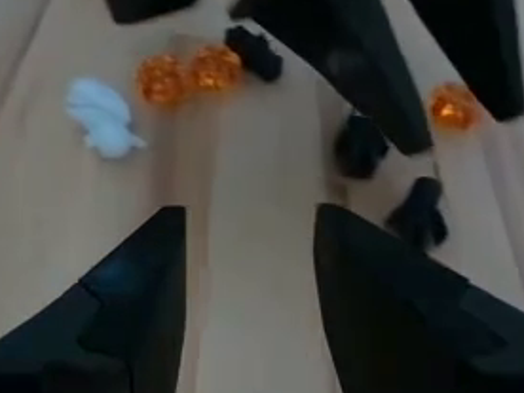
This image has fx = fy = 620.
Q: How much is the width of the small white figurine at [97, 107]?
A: around 20 mm
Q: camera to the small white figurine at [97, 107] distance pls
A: around 257 mm
